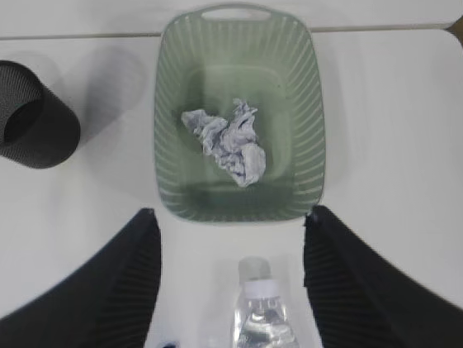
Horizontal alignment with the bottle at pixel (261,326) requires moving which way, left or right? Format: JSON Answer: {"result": "right"}
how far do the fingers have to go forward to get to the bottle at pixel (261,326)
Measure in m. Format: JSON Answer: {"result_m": 0.164}
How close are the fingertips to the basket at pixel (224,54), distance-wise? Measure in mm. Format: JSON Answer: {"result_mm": 372}
